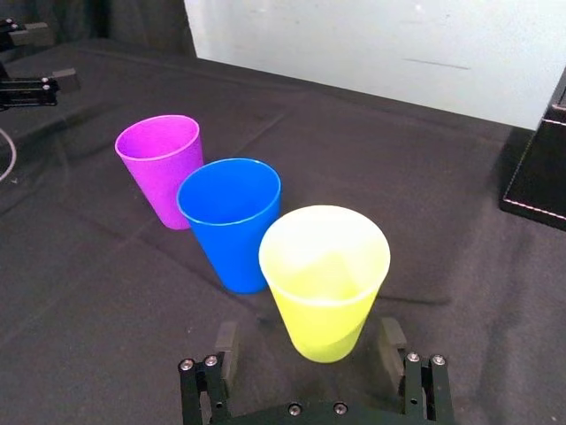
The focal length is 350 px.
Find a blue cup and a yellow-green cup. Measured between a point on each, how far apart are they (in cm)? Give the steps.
Blue cup: pixel (228, 198), depth ~ 25.2 cm
Yellow-green cup: pixel (325, 257), depth ~ 21.4 cm
Offset in the image plane ~ 7.6 cm
Depth offset = 25.2 - 21.4 = 3.8 cm
Distance = sqrt(offset in the image plane**2 + depth offset**2) = sqrt(7.6**2 + 3.8**2) = 8.5 cm
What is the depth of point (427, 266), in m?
0.26
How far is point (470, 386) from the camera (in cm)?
19.9
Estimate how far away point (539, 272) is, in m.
0.25
